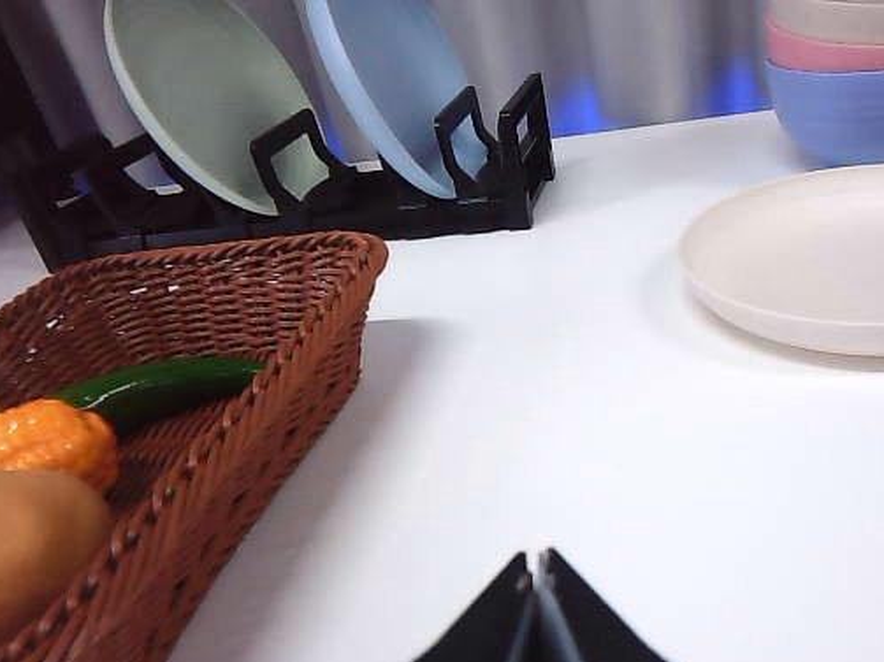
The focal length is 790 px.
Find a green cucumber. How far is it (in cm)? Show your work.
Location: (155, 387)
Edges: (152, 362), (172, 415)
Size in pixels = sqrt((172 - 152)^2 + (415 - 362)^2) = 57 px
Real size ≈ 2.6 cm
Depth = focal length * real size / size in pixels = 790 * 2.6 / 57 = 36.0 cm
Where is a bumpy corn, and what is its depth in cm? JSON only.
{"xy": [41, 441], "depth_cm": 30.1}
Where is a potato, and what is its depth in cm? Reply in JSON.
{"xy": [16, 546], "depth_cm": 24.1}
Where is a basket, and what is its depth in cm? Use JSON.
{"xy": [225, 424], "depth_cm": 27.4}
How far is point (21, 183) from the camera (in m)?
0.63
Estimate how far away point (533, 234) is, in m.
0.57
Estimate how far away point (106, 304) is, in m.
0.44
